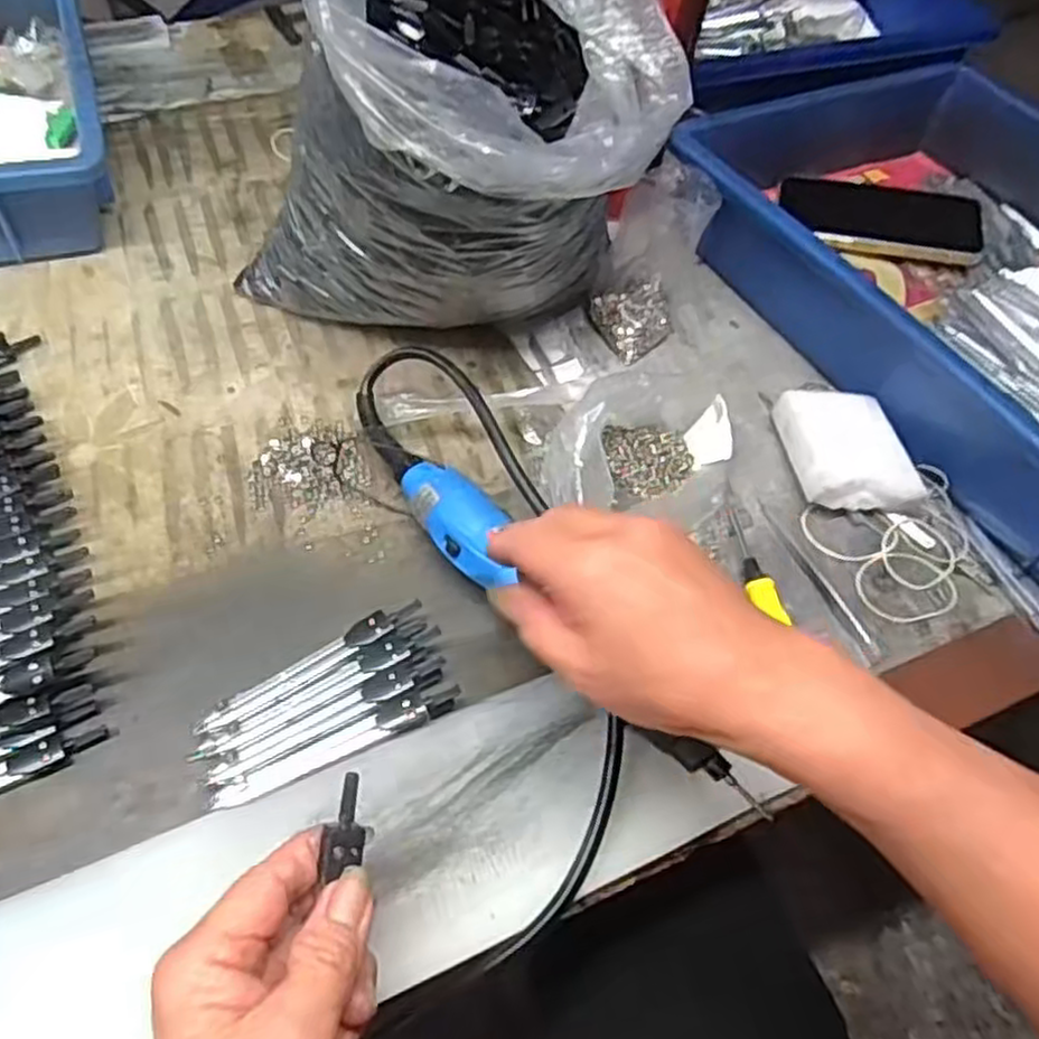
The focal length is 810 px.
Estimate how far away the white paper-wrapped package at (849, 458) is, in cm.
48.2
